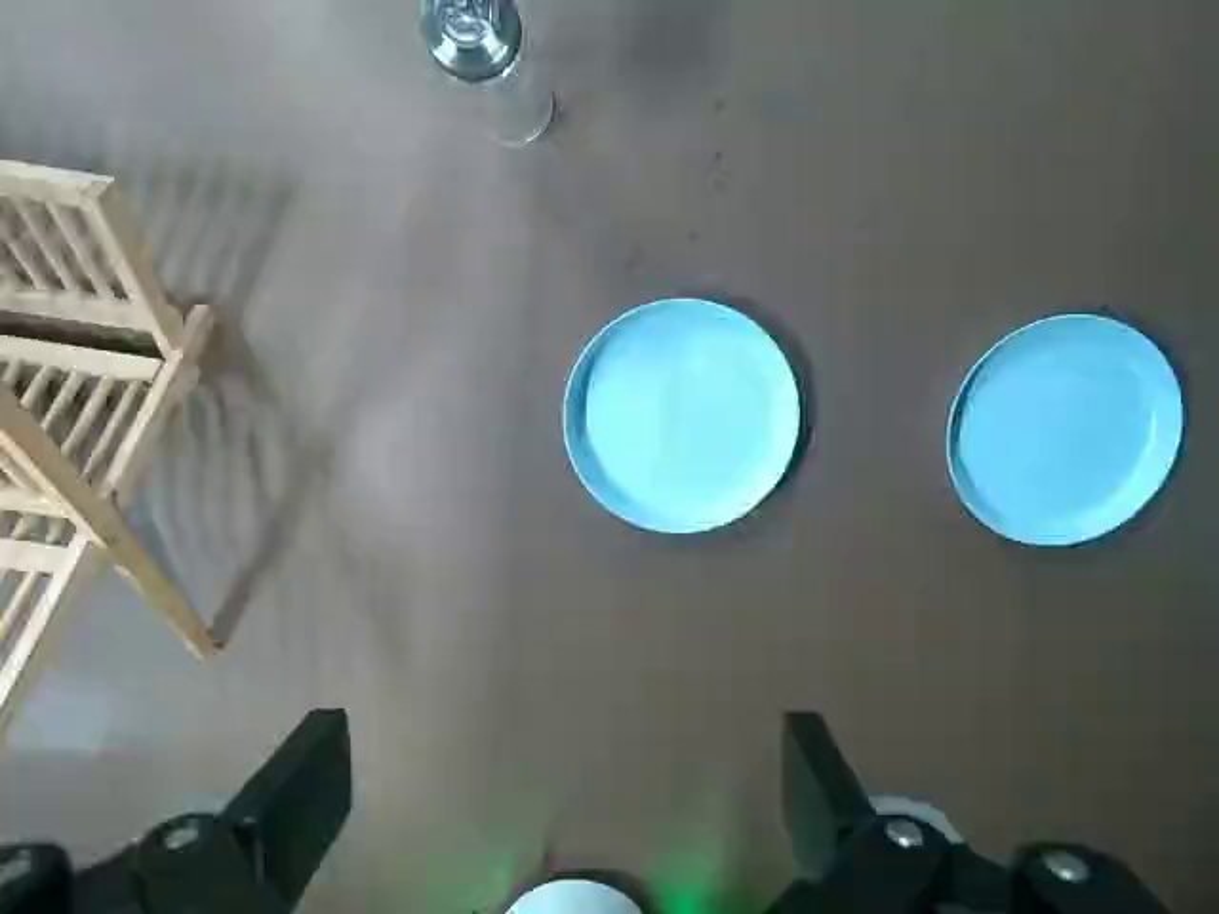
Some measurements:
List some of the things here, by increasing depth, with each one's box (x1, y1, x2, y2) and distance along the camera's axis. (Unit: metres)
clear glass shaker: [421, 0, 556, 145]; 0.409 m
wooden dish rack: [0, 160, 217, 733]; 0.552 m
light blue plate: [947, 314, 1185, 546]; 0.588 m
light blue plate: [564, 299, 800, 533]; 0.593 m

